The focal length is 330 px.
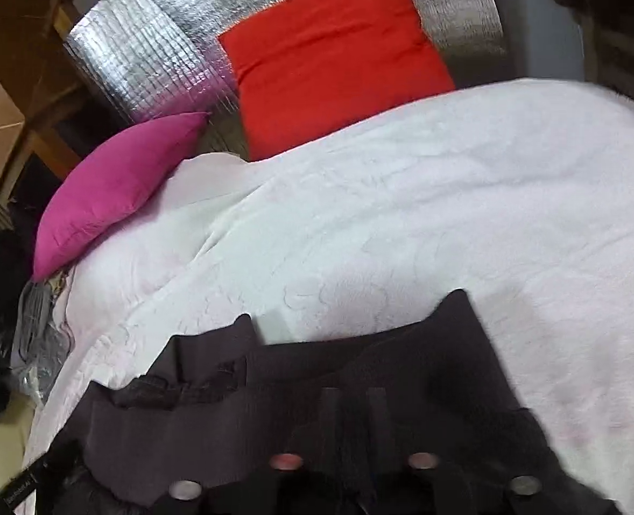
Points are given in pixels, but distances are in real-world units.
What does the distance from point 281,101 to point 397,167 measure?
326mm

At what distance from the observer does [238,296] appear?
319mm

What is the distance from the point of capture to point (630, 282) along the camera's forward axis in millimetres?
140

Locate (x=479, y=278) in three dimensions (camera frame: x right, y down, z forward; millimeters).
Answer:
(108, 12, 201)

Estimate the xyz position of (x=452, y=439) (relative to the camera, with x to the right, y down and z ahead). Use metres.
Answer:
(0.060, 0.081, 0.123)

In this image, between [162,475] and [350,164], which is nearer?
[162,475]

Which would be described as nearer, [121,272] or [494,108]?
[494,108]

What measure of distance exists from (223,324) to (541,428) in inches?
10.70

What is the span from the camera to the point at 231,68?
2.288ft

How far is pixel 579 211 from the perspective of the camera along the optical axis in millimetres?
194

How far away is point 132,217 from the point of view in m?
0.49

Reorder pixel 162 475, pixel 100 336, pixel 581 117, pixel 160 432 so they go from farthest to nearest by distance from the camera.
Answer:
1. pixel 100 336
2. pixel 581 117
3. pixel 160 432
4. pixel 162 475

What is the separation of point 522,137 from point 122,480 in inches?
19.35

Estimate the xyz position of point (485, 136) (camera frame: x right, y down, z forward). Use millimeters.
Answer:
(178, -139, 311)

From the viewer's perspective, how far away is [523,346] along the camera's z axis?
0.16m

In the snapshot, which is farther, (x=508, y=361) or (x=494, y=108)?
(x=494, y=108)

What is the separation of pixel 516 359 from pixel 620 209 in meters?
0.16

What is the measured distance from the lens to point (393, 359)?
0.562 ft

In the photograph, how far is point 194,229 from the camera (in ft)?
1.50

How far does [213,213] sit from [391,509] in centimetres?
45.9

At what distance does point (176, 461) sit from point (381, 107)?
528mm

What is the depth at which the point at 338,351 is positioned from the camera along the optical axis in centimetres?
20.2

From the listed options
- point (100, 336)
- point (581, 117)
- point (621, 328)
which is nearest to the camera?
point (621, 328)
